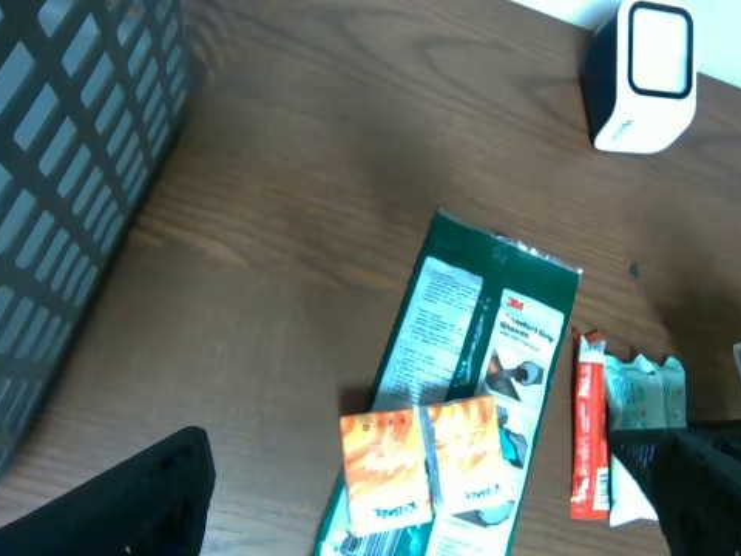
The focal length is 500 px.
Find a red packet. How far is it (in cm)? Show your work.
Pixel: (590, 453)
Edge pixels: (590, 334), (590, 519)
Apparent size = 519 - 334 = 185 px
True size: about 14.8 cm
Depth = focal length * true size / apparent size = 500 * 14.8 / 185 = 40.0 cm
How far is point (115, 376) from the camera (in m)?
0.34
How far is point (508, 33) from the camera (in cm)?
52.0
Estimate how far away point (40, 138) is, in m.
0.21
